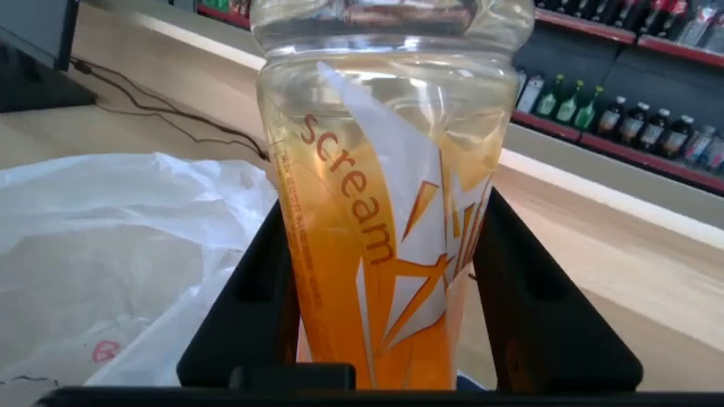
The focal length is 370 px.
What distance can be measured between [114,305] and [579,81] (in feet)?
6.210

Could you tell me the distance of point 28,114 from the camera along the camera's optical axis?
555mm

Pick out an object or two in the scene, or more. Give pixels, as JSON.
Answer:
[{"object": "bottle", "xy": [379, 227]}]

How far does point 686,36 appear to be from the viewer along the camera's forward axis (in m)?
1.348

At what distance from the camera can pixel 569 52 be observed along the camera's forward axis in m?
1.612

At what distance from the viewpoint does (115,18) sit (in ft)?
2.227

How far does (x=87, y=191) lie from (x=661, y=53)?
1.953 meters

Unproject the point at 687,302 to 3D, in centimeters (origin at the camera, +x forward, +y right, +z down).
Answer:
(42.9, 38.5, 11.6)

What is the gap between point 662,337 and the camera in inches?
16.74

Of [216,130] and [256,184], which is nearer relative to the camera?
[256,184]

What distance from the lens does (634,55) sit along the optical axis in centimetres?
151.9

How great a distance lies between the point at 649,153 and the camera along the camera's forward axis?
59.98 inches

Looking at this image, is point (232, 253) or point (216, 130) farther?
point (216, 130)

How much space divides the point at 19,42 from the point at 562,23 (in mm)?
1705

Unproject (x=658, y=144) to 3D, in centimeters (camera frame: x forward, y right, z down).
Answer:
(150.7, 123.8, -24.6)

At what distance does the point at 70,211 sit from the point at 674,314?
66.1 centimetres

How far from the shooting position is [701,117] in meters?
1.491
